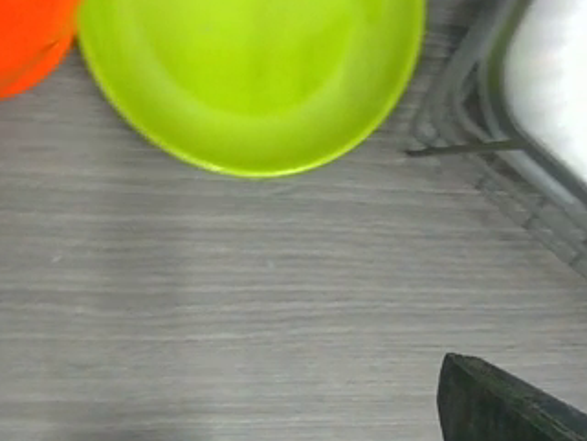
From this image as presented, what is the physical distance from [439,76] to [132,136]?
0.146 meters

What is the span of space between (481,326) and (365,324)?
0.195ft

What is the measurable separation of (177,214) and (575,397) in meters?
0.217

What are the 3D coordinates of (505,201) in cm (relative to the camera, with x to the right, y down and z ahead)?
(10.0, -0.9, 38.8)

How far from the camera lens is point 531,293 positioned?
39.2cm

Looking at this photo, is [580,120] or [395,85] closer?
[580,120]

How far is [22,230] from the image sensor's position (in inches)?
12.41

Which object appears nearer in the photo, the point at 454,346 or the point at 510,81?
the point at 510,81

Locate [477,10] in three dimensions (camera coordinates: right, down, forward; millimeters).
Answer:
(85, -98, 386)

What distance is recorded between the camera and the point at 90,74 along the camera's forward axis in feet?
1.071

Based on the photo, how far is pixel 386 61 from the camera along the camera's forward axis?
355 millimetres

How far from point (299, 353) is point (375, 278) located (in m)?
0.049

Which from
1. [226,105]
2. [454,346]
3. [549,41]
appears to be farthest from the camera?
[454,346]

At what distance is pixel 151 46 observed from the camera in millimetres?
330

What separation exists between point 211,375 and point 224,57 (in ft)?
0.447

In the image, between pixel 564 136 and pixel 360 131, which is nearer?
pixel 564 136

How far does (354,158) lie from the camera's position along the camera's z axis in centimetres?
36.4

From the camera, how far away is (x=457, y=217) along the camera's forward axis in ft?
1.246

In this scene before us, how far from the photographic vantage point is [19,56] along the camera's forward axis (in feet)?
0.827

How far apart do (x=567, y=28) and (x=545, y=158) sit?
0.076m

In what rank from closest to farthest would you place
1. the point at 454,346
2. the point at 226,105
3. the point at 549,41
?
1. the point at 549,41
2. the point at 226,105
3. the point at 454,346

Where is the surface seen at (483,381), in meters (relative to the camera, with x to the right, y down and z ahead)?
(0.030, 0.026, 0.129)

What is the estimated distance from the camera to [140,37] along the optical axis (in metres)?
0.328
